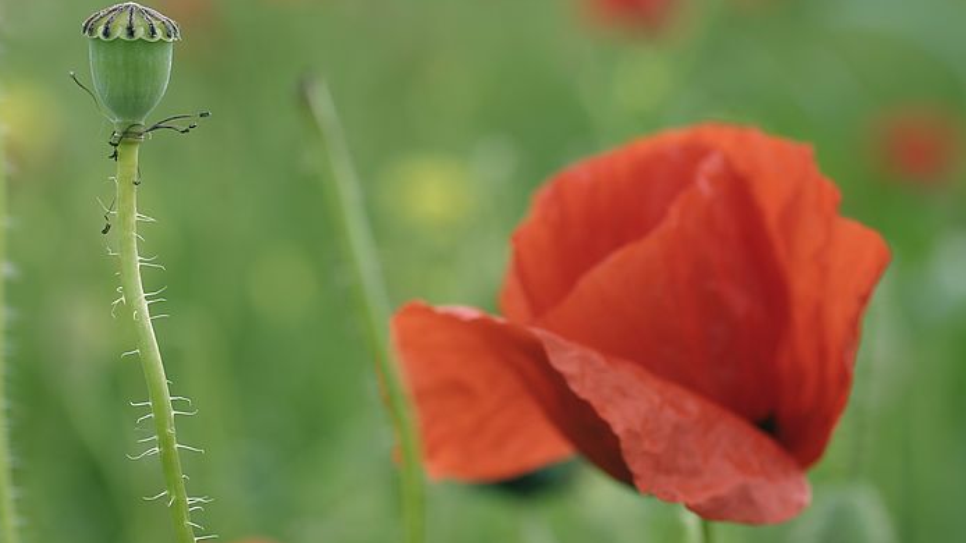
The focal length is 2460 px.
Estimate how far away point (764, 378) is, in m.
0.327
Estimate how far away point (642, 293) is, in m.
0.319
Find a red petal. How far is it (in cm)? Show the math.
Position in the image: (810, 279)
Endpoints: (780, 139), (819, 457)
Apparent size = sqrt((819 - 780)^2 + (457 - 139)^2) = 320 px
True size ≈ 4.1 cm
Distance from the camera = focal length * true size / apparent size = 2460 * 4.1 / 320 = 31.5 cm
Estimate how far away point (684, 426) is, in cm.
30.5
